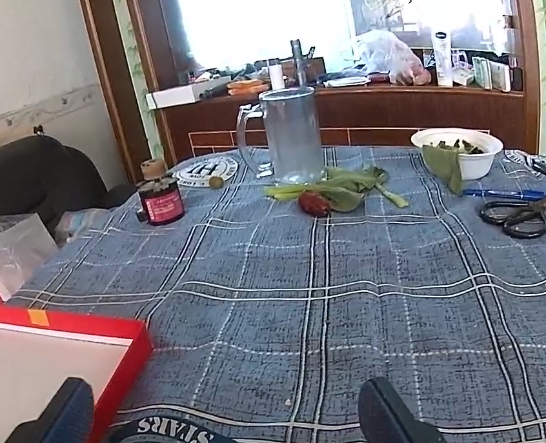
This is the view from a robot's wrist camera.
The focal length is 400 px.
* **depth order pixel <17, 62> vs pixel <496, 189> - farther:** pixel <17, 62>
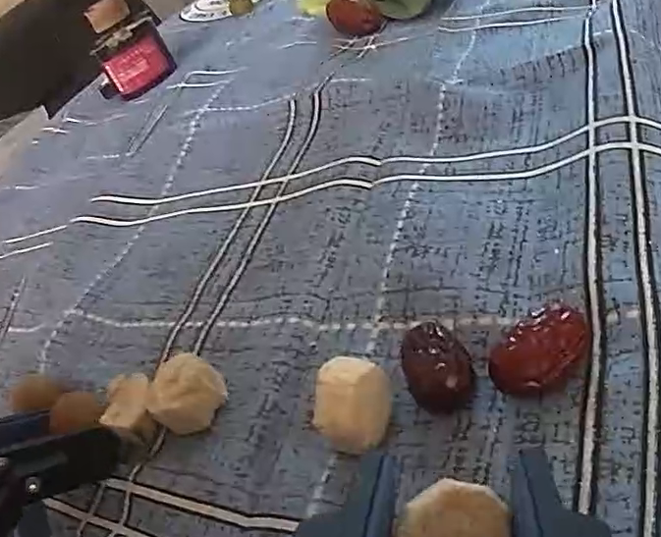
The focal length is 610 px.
* **depth order pixel <5, 64> vs pixel <370, 517> - farther:** pixel <5, 64>
